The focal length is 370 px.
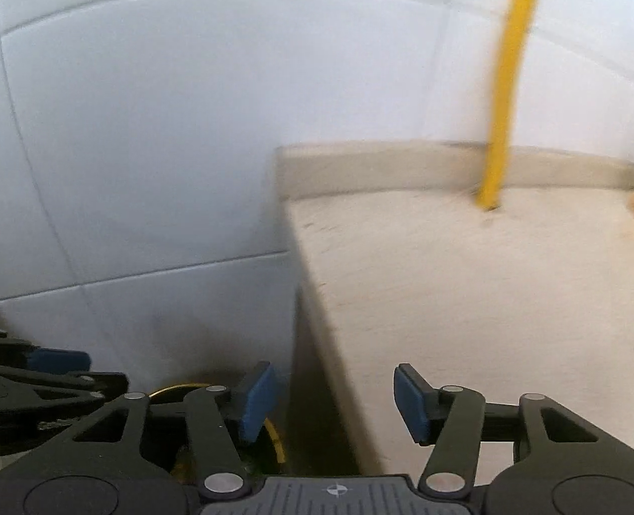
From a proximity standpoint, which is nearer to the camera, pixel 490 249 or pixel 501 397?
pixel 501 397

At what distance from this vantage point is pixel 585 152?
38.1 cm

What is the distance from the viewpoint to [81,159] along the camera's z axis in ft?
0.79

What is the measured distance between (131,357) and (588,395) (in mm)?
470

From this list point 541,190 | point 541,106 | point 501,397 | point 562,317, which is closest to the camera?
point 501,397

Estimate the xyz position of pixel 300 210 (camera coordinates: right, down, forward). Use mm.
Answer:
(-13, -37, 296)

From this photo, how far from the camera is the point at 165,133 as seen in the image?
25.2cm

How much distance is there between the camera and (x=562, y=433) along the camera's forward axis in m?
0.07

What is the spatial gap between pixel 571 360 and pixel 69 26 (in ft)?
1.33

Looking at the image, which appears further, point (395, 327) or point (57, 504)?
point (395, 327)

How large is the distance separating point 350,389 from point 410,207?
0.18 m

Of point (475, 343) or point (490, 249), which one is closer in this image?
point (475, 343)

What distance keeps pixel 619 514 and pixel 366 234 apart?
0.25 metres

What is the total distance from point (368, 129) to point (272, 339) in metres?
0.28

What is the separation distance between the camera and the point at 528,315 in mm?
237

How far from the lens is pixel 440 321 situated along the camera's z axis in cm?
22.7

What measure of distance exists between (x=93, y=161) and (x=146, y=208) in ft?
0.21

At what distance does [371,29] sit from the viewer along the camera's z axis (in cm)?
23.6

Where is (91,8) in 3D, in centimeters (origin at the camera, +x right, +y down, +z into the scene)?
(-14.5, -16.1, 16.8)

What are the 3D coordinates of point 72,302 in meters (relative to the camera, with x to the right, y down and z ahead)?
(-0.255, 0.042, 0.329)

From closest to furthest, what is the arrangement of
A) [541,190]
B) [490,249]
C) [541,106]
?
[490,249], [541,106], [541,190]

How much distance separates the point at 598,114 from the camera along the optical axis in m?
0.34

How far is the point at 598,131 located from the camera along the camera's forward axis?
0.36m
